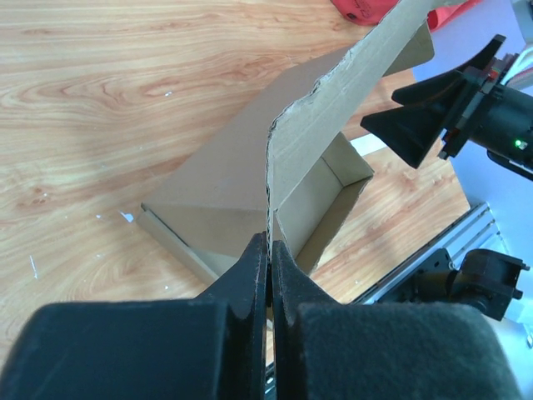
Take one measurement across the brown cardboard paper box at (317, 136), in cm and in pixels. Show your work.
Actual span ≈ 19.2 cm
Edges: (269, 86), (364, 185)
Span in pixels = √((364 − 269)² + (185 − 86)²) = 137 px
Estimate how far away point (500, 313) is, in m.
0.415
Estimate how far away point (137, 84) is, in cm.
38.1
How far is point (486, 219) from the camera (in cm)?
70.4
